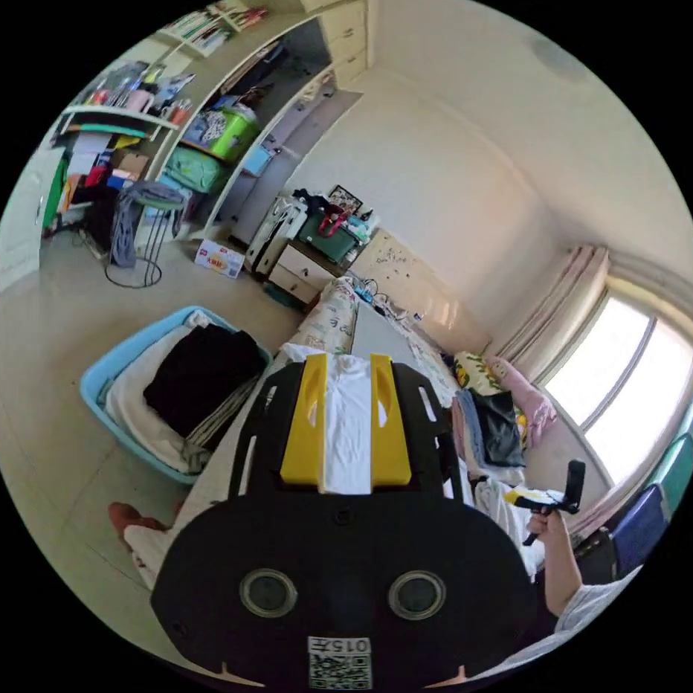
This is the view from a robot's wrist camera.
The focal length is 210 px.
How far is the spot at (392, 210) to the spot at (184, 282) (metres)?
2.04 metres.
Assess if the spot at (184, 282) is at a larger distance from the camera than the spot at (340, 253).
Nope.
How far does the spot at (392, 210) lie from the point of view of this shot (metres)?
1.91 metres.
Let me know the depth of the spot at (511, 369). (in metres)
1.56 metres.
